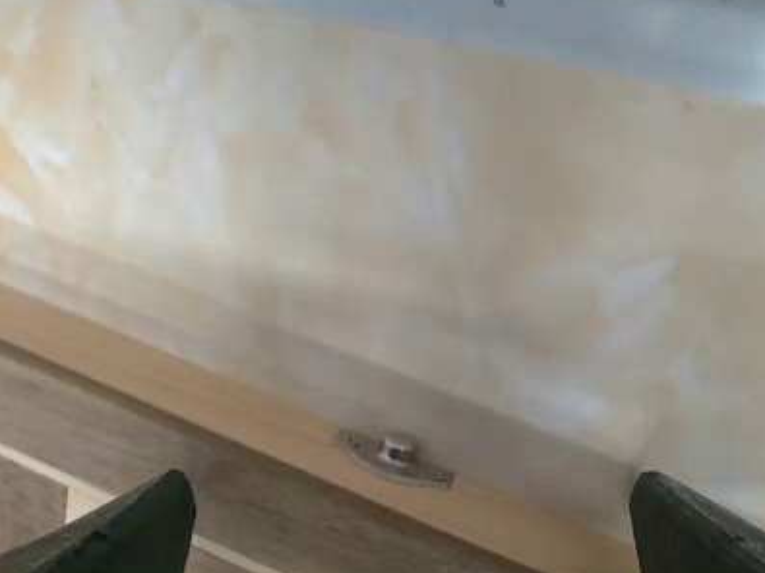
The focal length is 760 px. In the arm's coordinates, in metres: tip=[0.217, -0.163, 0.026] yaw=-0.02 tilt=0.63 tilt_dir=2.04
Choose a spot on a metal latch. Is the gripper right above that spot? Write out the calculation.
Metal latch: pixel (390, 457)
Going straight down, the gripper lands at: (412, 488)
Offset right in the image ≈ -0.008 m
Offset up in the image ≈ 0.002 m
Image right, in the arm's axes = (cos(yaw), sin(yaw)) = (cos(-0.02), sin(-0.02)) = (1.000, -0.020)
Image up, in the arm's axes = (-sin(yaw), cos(yaw)) = (0.020, 1.000)
Move = offset right × image right + offset up × image up = -0.008 × (1.000, -0.020) + 0.002 × (0.020, 1.000) = (-0.008, 0.002) m
Goal = tip + move = (0.217, -0.163) + (-0.008, 0.002) = (0.209, -0.161) m
Length of the move = √((-0.008)² + 0.002²) = 0.008 m
Lined up (within 0.02 m)? 0.008 < 0.02, so yes
